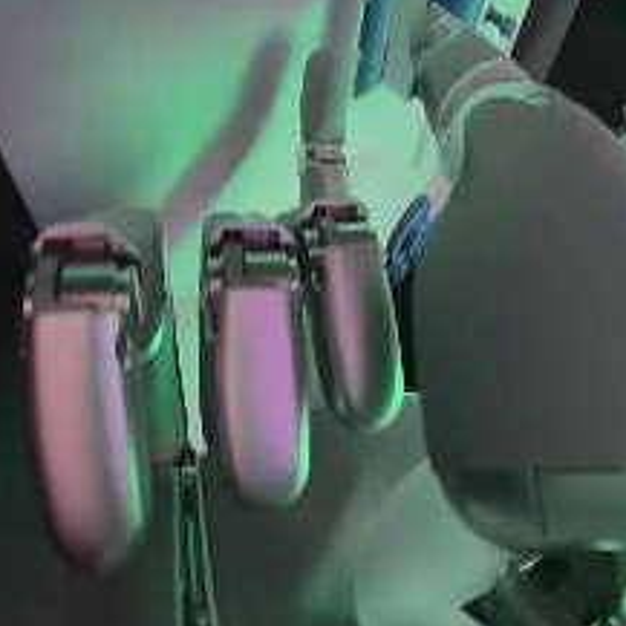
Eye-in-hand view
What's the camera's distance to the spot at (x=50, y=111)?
3.0 in.
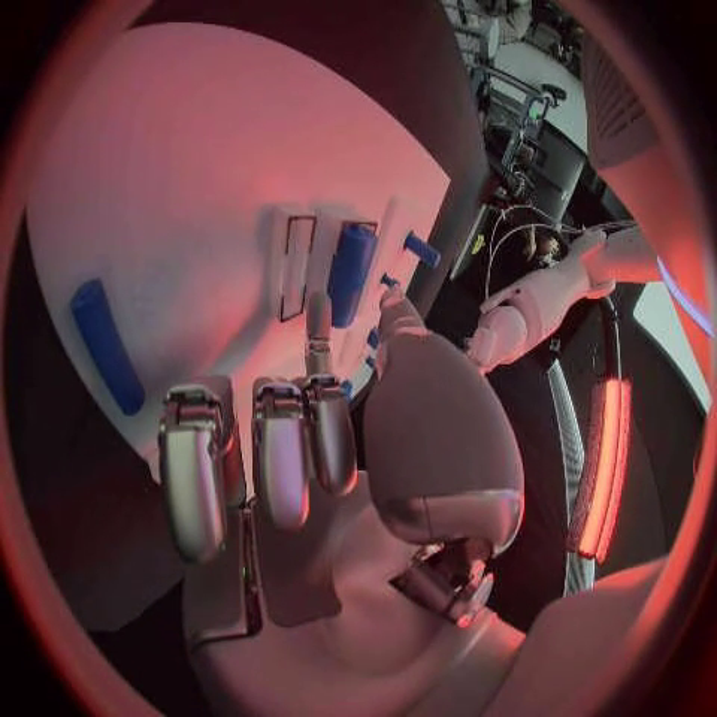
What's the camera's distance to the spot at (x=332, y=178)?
4.2 in.
